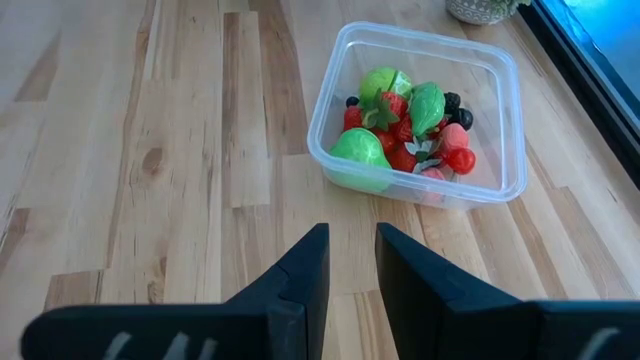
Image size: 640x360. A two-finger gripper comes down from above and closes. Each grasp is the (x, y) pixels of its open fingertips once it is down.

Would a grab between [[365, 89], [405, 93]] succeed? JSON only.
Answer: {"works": false, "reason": "misses"}

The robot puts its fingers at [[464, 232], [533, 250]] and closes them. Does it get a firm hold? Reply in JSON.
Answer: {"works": false, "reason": "misses"}

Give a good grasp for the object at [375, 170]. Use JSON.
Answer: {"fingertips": [[316, 84], [348, 88]]}

